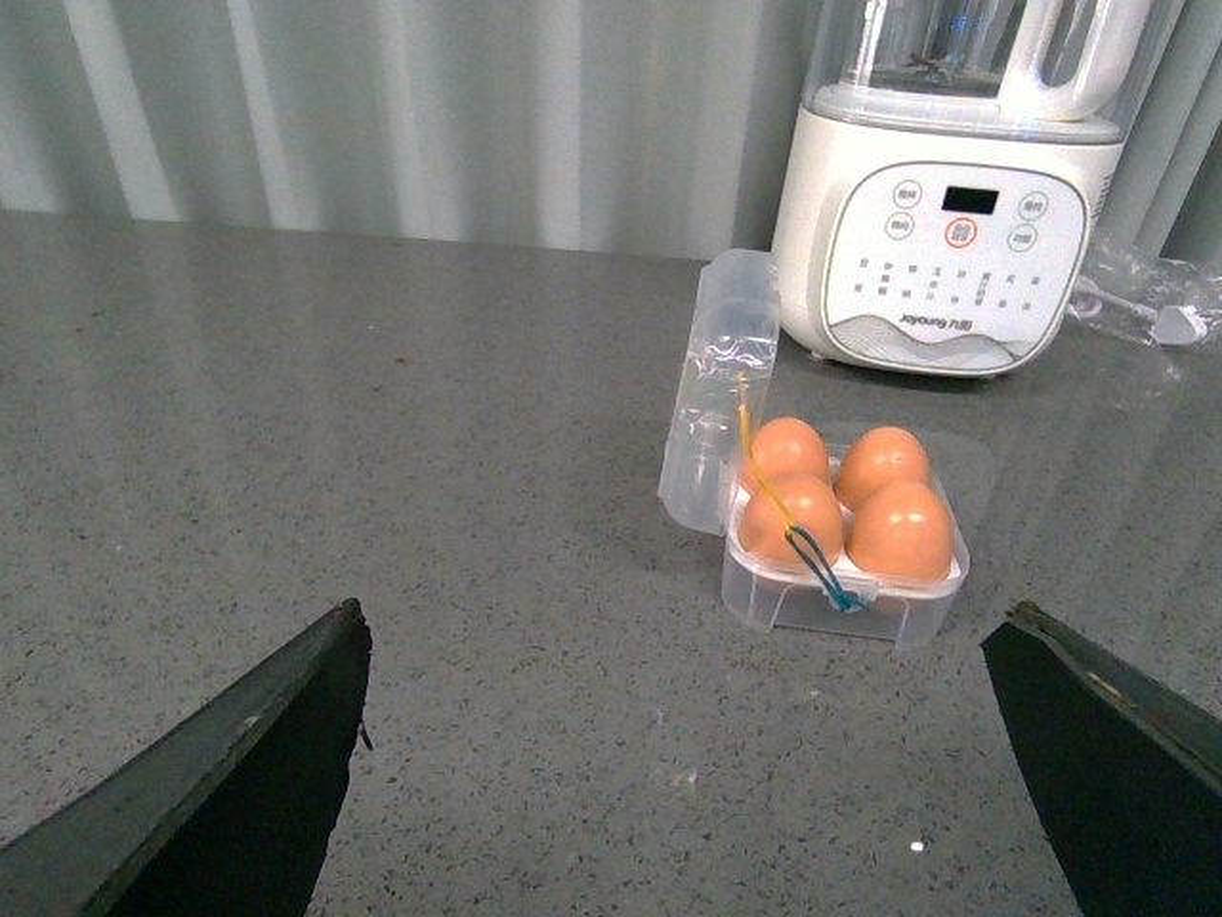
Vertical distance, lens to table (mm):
233
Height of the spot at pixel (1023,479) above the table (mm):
0
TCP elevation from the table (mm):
161
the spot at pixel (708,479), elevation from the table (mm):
73
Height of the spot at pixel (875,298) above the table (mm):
67
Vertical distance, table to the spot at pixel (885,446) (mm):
61
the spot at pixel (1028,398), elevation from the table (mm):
0
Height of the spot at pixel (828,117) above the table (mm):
168
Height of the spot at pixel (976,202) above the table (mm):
133
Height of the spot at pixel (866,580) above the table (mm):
37
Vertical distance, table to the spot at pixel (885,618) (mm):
16
